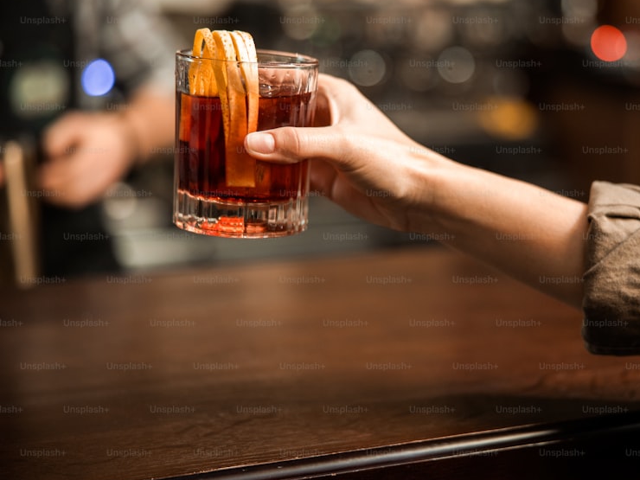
The 3D distance between the fabric cuff located at [625, 270] and the glass rim located at [266, 63] comes to 23.4 cm.
The z-distance from the camera to the fabric cuff is 79.9 cm.
From the lens, the glass rim is about 80.4 cm away.
The camera is separated from the alcoholic drink by 81.5 cm.
The real-world distance between pixel [292, 99] and the alcoholic drink located at [229, 166] is approximately 5.3 cm.
